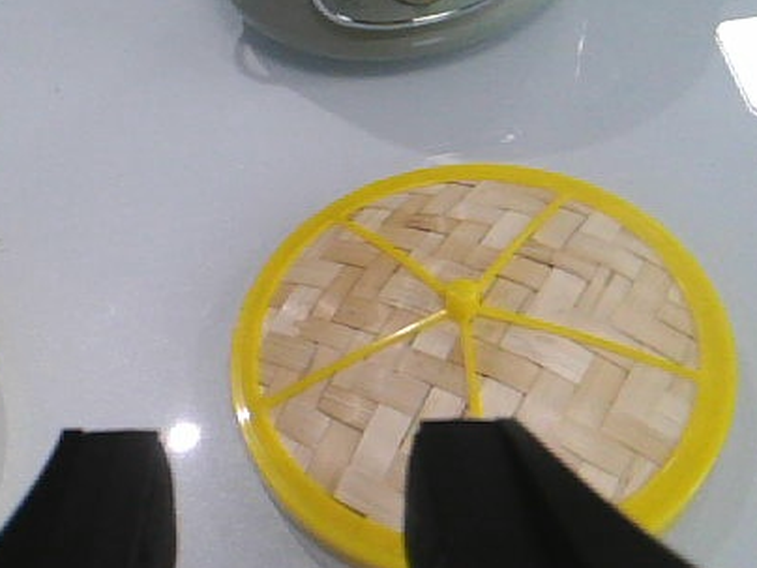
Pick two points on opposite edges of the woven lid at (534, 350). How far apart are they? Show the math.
Real size ≈ 21.6 cm
Edges: (239, 409), (724, 313)
Size in the image = √((724 - 239)² + (409 - 313)²) = 494 px
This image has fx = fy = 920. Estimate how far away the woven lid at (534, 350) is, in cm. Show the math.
Depth = focal length · real size / size in the image = 920 · 21.6 / 494 = 40.2 cm
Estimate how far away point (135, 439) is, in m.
0.098
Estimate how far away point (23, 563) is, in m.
0.080
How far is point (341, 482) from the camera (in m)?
0.379
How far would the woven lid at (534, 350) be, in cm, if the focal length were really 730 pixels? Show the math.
Depth = focal length · real size / size in the image = 730 · 21.6 / 494 = 31.9 cm
